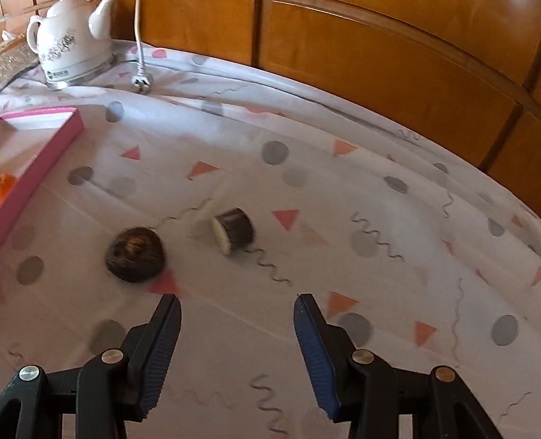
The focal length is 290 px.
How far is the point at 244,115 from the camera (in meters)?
0.325

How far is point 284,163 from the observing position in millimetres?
316

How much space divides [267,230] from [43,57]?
514 mm

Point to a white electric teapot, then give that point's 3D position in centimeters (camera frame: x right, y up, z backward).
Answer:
[73, 39], at (-33.0, 31.9, -34.5)

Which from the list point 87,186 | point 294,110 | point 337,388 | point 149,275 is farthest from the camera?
point 294,110

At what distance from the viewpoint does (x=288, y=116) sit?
36.6 cm

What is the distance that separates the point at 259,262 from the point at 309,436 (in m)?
0.145

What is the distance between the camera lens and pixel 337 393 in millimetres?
65

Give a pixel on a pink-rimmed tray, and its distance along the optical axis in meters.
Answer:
(20, 200), 0.217 meters

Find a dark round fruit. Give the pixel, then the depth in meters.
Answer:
(135, 254), 0.200 meters

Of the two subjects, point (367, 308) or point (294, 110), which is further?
point (294, 110)

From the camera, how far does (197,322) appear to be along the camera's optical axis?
200 millimetres

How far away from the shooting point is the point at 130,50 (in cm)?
45.1

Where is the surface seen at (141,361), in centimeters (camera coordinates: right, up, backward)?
(-3.5, -4.0, -6.9)

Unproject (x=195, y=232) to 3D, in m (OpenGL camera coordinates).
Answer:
(-0.066, -0.011, -0.249)

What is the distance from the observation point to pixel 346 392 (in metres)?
0.066

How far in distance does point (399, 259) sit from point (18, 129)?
544mm

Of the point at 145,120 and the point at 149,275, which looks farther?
the point at 145,120

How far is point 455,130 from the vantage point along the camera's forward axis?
0.338 metres

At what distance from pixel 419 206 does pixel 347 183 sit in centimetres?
8.4
